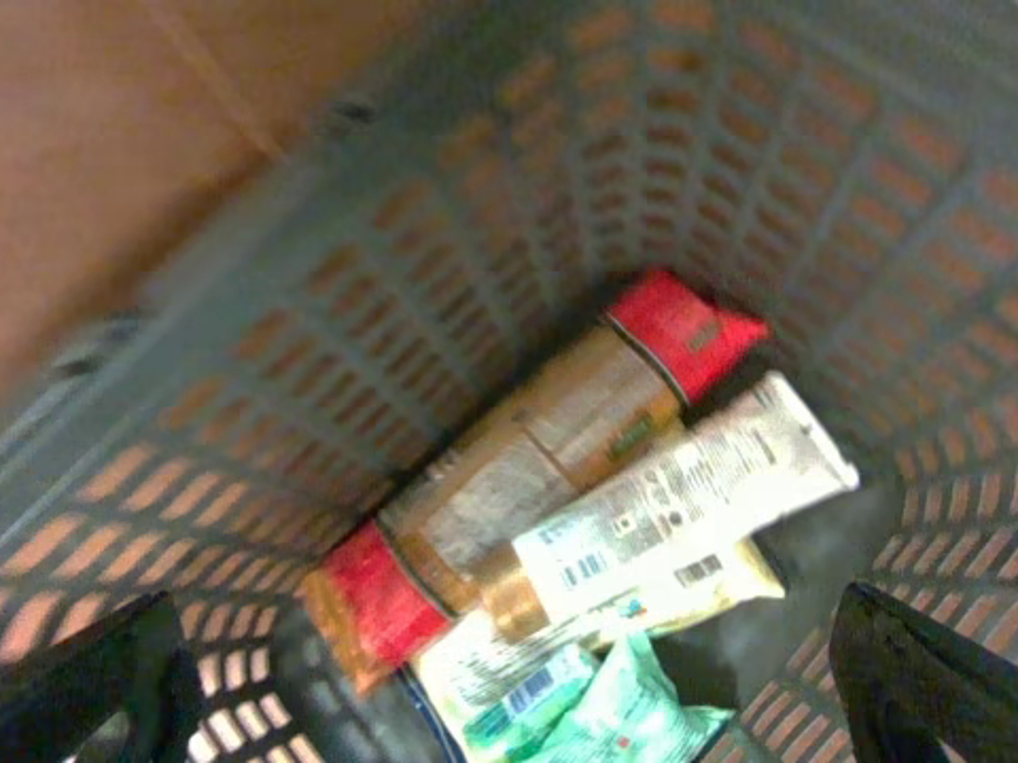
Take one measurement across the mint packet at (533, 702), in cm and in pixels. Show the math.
Actual size ~ 2.7 cm
Edge pixels: (519, 685), (552, 726)
Size in pixels = sqrt((552 - 519)**2 + (726 - 685)**2) = 53 px
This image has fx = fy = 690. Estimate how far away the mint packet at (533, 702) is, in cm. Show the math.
Distance from the camera = focal length * actual size / size in pixels = 690 * 2.7 / 53 = 35.2 cm
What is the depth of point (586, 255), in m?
0.41
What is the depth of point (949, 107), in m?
0.22
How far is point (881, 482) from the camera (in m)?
0.39
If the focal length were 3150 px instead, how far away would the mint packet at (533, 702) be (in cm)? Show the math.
Distance from the camera = focal length * actual size / size in pixels = 3150 * 2.7 / 53 = 160.5 cm
